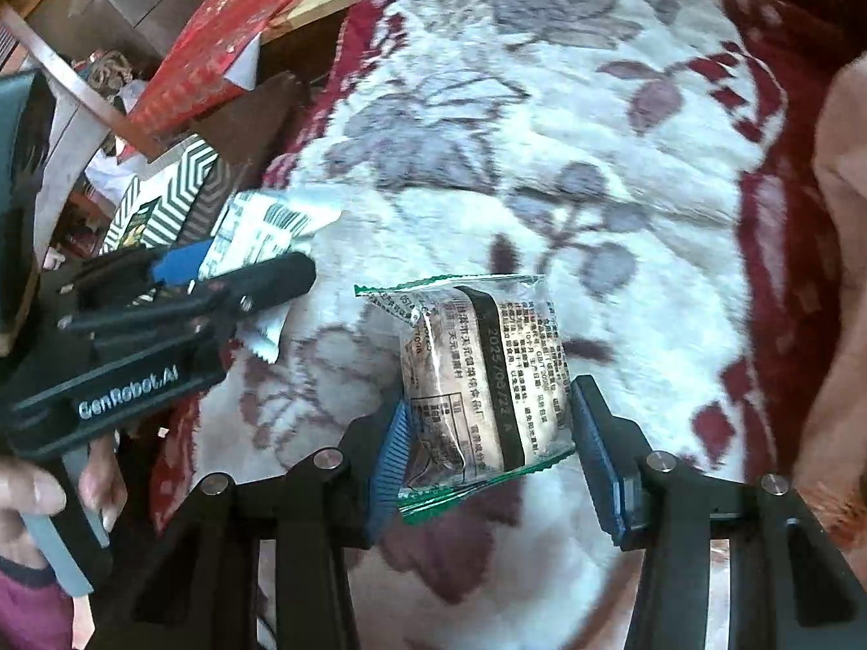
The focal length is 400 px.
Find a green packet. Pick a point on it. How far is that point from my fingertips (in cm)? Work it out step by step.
Where the fingertips would meet: pixel (493, 388), depth ≈ 12.9 cm
Green packet: pixel (483, 363), depth ≈ 10.5 cm
Forward = object depth − fingertip depth = 10.5 − 12.9 = -2.4 cm
Right of the fingertips ≈ -0.3 cm
Down from the fingertips ≈ -1.4 cm
Distance = √(forward² + right² + down²) = √((-2.4)² + (-0.3)² + (-1.4)²) = 2.8 cm
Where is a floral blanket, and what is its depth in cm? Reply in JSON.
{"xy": [591, 100], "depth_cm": 22.1}
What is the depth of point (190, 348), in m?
0.084
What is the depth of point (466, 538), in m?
0.138
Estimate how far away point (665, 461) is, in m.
0.073
